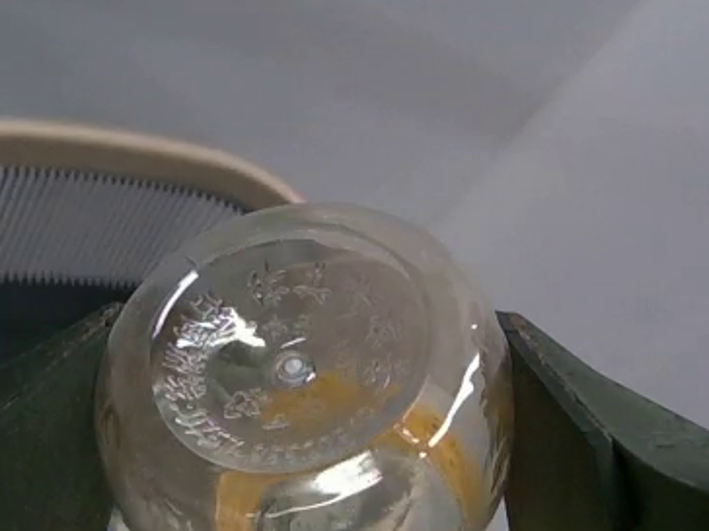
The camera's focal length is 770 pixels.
> How far does the camera sit from pixel [651, 197]? Use m. Just the number.
0.614
> Estimate the distance from the camera to pixel [532, 10]. Use m. Just the number.
0.604
> Depth of pixel [649, 195] from the viewer? Use m. Just the number.
0.615
> In this picture, how far from the camera is pixel [396, 164]? Use m. Just the number.
0.696
> So which is further, pixel [67, 244] or pixel [168, 279]?
pixel [67, 244]
